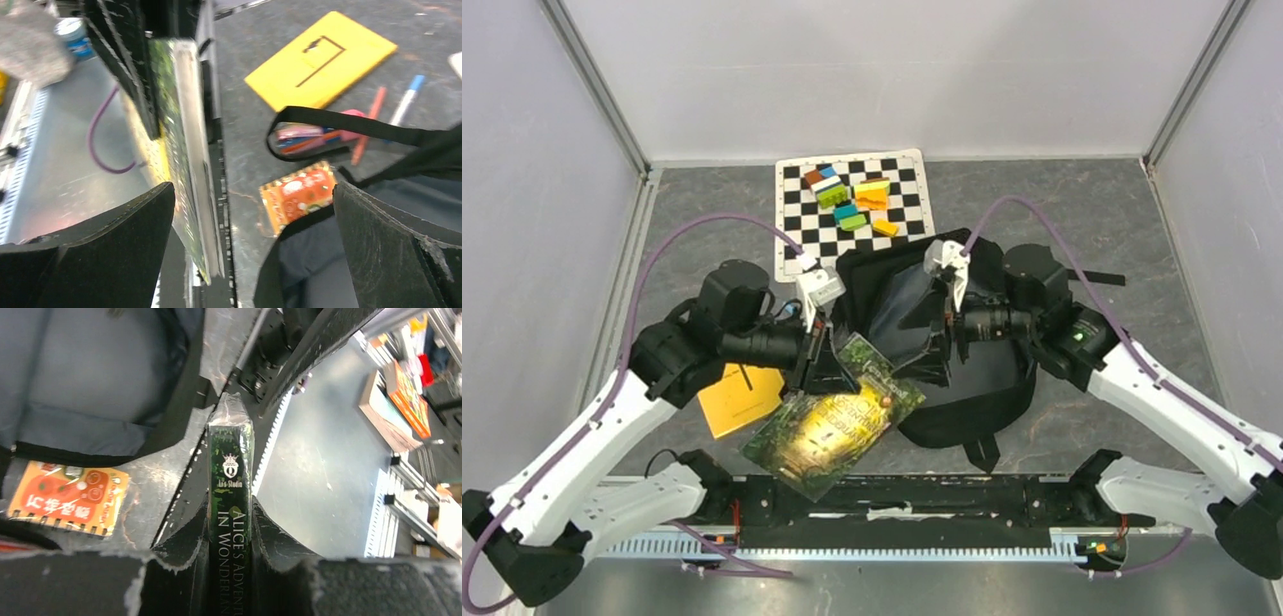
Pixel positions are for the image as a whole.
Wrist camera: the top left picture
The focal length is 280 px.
Operator: How far ahead, along the approach direction, is the small orange notebook located at 298,194 from the gripper fingers (m)?
Robot: 0.12
Operator: With 0.67 m more along my pointing direction, would I still be short of the yellow notebook located at 319,60? Reply YES or NO.
Robot: NO
Operator: left or right of the gripper, the yellow notebook located at 319,60?
Robot: right
